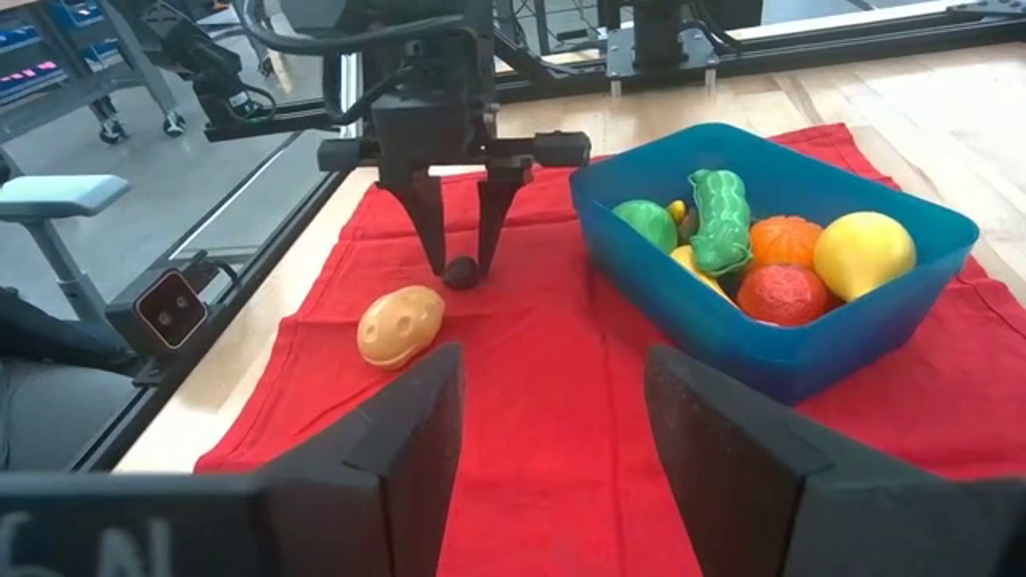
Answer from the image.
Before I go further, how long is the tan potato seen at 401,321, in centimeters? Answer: 5.9 centimeters.
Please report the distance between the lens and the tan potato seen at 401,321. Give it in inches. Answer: 12.4 inches.
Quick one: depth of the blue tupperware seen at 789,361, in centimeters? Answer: 22.5 centimeters.
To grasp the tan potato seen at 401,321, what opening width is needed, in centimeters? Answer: 4.2 centimeters.
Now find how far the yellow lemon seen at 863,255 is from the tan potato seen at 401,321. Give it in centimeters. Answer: 25.0 centimeters.
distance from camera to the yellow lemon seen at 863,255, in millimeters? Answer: 252 millimeters.
